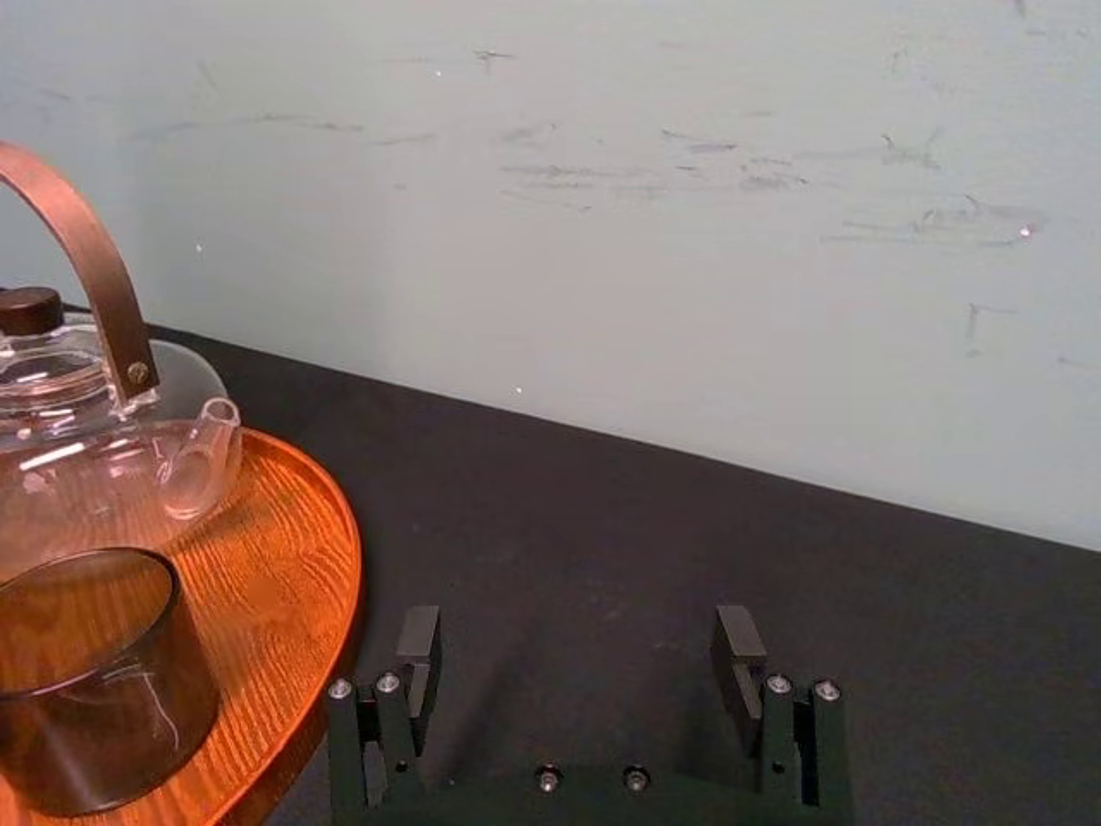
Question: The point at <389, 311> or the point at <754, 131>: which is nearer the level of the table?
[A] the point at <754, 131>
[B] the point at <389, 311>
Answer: B

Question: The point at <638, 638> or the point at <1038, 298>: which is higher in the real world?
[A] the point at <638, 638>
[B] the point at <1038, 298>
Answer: B

